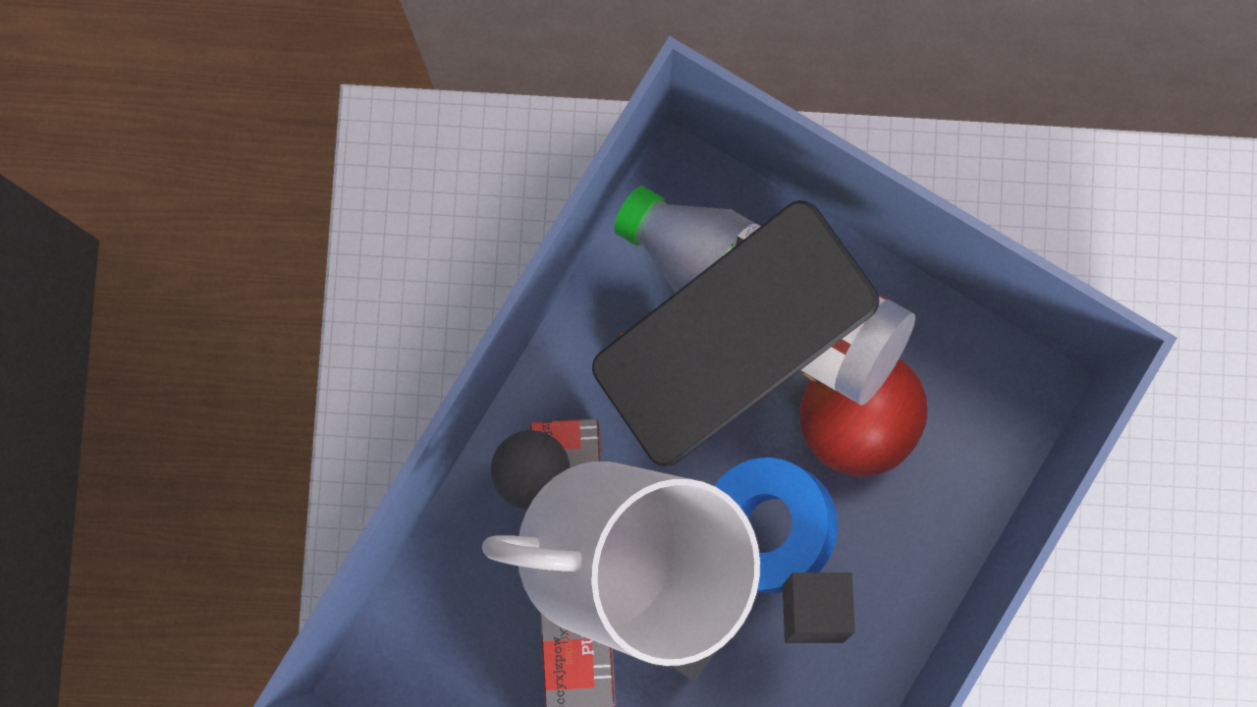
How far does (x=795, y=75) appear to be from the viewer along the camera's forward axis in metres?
1.80

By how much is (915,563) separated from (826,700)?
0.308 ft

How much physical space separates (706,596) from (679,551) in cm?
4.6

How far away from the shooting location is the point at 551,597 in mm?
1099

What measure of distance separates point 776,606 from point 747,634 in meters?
0.02

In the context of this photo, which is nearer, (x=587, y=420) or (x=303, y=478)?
(x=587, y=420)

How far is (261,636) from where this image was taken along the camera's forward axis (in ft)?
6.61

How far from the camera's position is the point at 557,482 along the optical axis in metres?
1.13

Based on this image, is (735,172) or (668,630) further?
(735,172)

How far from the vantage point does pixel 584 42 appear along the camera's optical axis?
1.74 meters

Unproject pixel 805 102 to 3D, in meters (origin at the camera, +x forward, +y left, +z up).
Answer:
(1.900, -0.153, 0.217)

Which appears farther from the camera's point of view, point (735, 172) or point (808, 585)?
point (735, 172)

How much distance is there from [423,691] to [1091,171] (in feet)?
1.62

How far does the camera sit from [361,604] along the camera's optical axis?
1.23 metres

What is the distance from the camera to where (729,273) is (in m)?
1.14

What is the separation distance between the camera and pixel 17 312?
180.1 cm

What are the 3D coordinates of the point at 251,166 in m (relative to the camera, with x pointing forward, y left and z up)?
(2.061, 0.353, 0.175)
